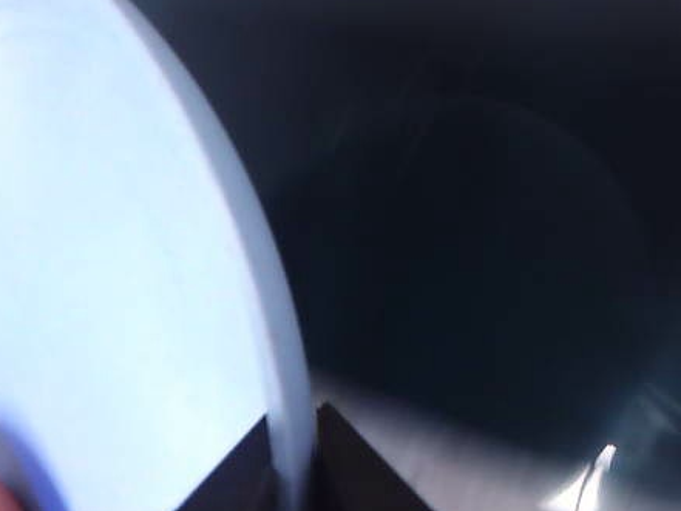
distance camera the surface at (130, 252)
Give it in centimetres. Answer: About 14.7cm.
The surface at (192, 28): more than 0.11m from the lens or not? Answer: yes
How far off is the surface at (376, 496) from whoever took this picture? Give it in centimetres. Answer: I'd estimate 8.9cm.
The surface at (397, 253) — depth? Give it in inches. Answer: That's 8.2in.
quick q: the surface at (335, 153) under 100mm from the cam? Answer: no
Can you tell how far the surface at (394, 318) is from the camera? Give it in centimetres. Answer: 21.0cm.
